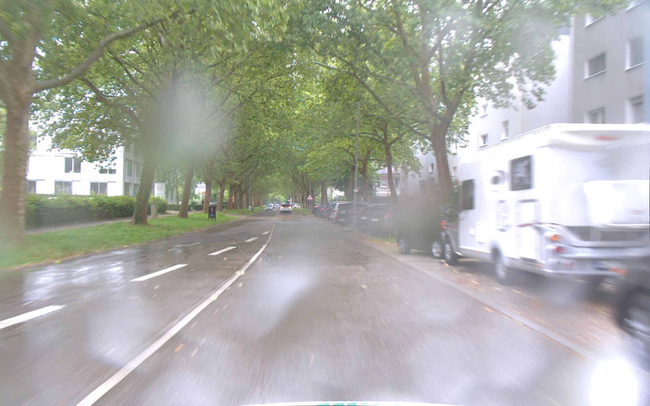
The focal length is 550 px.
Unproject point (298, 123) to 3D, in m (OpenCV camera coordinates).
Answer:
(-2.86, -6.54, 49.36)

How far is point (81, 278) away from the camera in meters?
12.2

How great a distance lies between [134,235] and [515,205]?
20852 millimetres

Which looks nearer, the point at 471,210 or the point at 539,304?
the point at 539,304

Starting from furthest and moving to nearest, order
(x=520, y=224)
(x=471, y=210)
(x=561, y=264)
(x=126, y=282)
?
(x=471, y=210), (x=126, y=282), (x=520, y=224), (x=561, y=264)

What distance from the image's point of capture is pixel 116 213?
140ft

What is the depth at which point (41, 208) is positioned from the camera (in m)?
29.3

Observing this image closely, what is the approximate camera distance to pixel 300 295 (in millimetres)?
9327

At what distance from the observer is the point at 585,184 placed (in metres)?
8.69

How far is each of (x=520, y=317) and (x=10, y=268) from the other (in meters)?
12.0

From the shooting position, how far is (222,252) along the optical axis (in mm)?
17878

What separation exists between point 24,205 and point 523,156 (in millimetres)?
14732

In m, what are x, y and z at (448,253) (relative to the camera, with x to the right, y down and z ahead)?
(3.14, 1.36, 14.51)

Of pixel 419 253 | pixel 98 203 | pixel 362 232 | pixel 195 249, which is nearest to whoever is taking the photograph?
pixel 419 253

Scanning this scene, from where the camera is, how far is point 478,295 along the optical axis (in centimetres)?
953

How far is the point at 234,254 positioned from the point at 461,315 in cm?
1091

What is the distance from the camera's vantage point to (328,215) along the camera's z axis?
50587 mm

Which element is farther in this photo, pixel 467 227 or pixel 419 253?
pixel 419 253

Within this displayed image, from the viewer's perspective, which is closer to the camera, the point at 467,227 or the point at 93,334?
the point at 93,334

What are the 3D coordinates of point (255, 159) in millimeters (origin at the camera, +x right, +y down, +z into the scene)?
(-10459, -5364, 75890)

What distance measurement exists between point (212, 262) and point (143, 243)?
9.65 m

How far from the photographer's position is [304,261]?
15.2 meters

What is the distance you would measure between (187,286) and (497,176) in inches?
251
